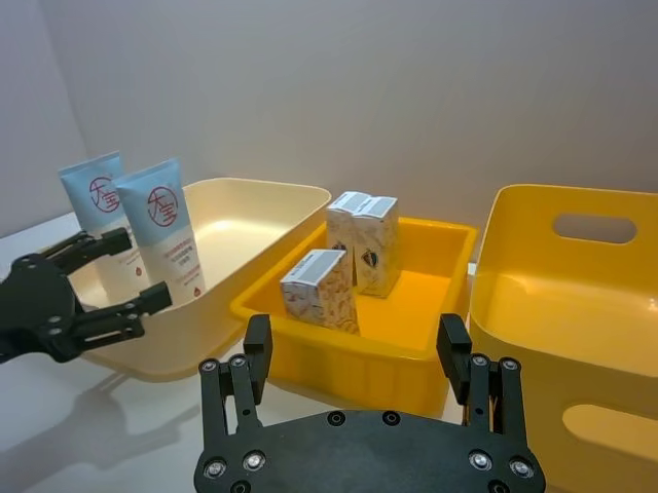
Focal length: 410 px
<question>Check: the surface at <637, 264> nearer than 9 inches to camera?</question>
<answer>No.</answer>
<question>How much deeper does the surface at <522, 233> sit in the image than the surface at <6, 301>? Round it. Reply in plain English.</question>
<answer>Looks like 9 inches.</answer>
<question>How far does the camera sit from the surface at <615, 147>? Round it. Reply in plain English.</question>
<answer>16 inches, roughly.</answer>
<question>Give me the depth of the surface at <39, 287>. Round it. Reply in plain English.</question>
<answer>10 inches from the camera.</answer>
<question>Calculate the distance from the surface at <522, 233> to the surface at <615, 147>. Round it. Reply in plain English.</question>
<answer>Approximately 5 inches.</answer>
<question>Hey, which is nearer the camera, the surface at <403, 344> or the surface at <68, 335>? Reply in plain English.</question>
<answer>The surface at <68, 335> is closer.</answer>
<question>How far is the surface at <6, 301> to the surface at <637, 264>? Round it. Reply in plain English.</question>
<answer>22 inches</answer>
